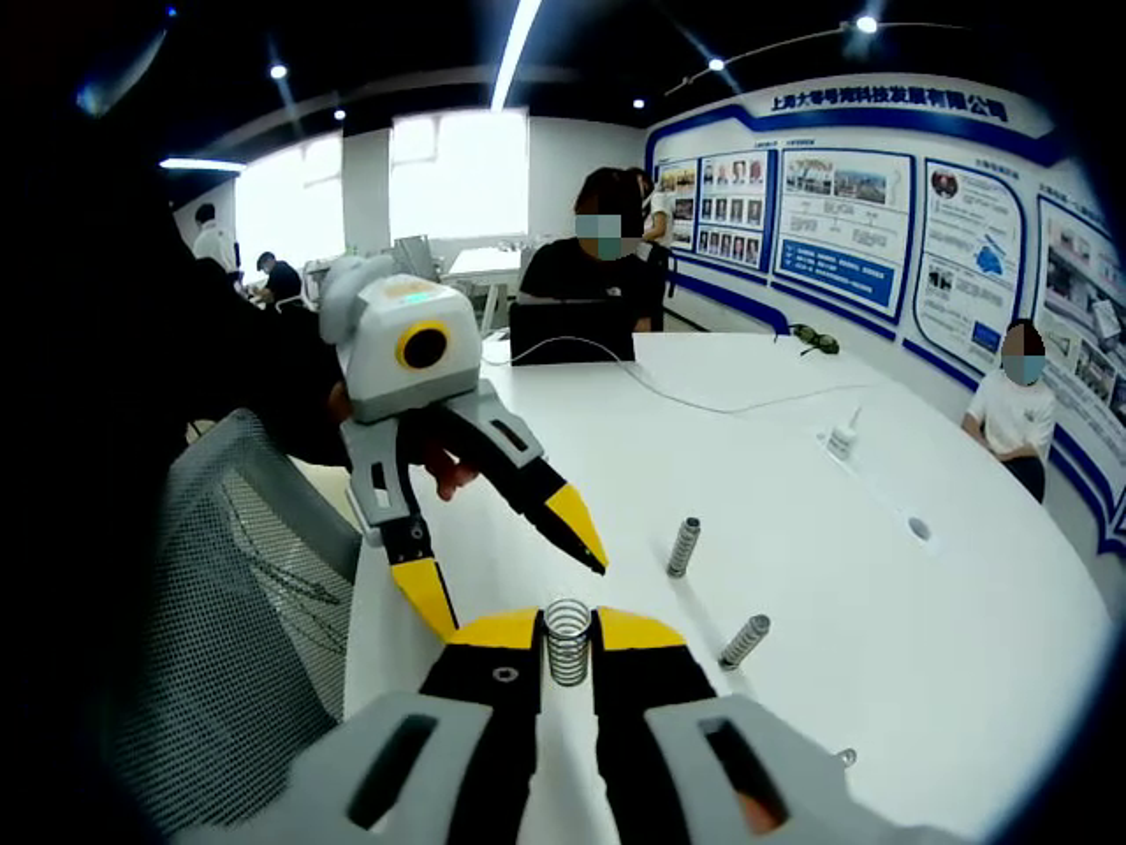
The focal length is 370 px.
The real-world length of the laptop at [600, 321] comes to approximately 21.9 centimeters.
